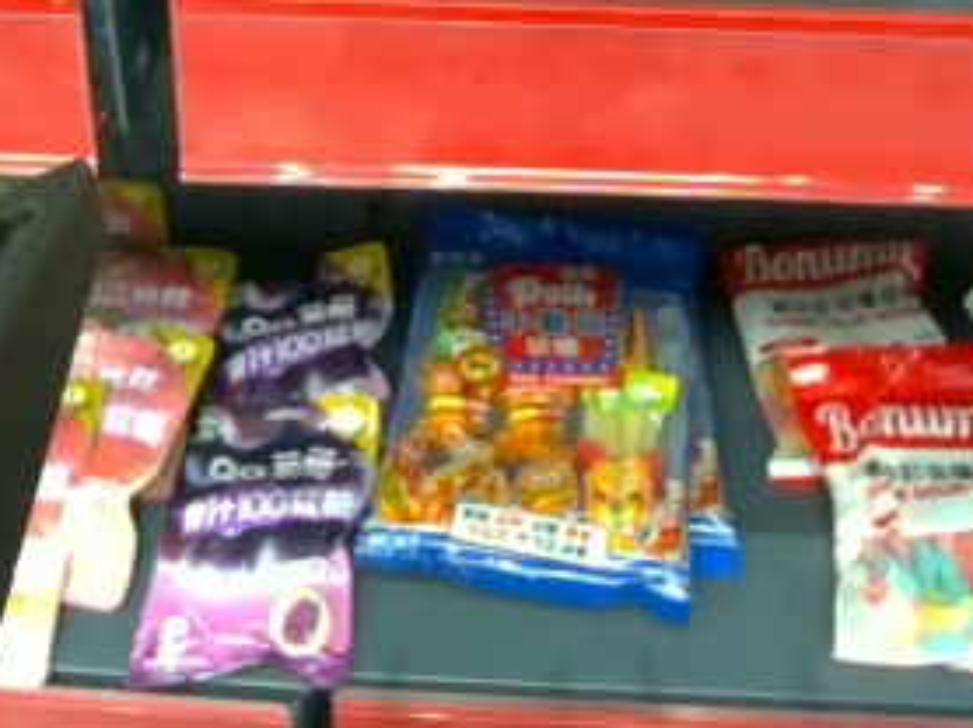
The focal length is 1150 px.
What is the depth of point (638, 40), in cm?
23.8
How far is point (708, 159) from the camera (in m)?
0.25
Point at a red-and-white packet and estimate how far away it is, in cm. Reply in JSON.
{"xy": [827, 292], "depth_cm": 54.4}
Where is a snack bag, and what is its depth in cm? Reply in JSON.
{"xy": [911, 411], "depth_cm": 49.0}
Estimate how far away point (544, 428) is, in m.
0.49
